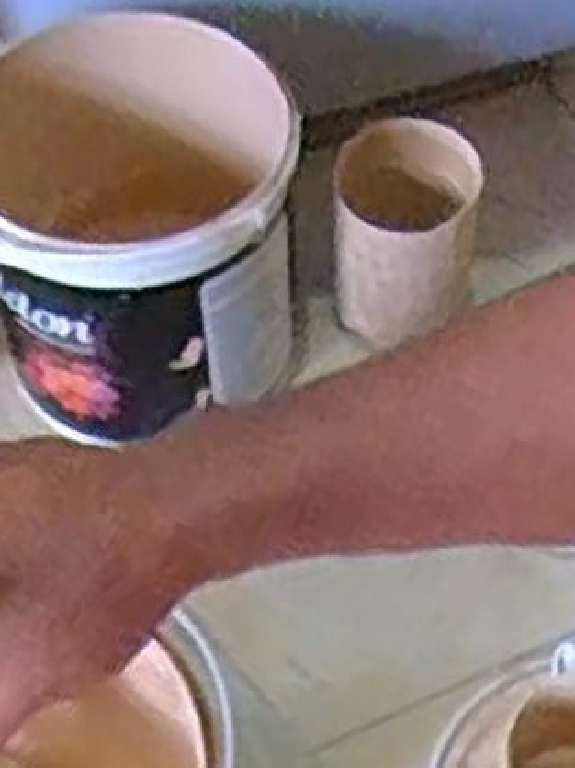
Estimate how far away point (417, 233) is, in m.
0.79
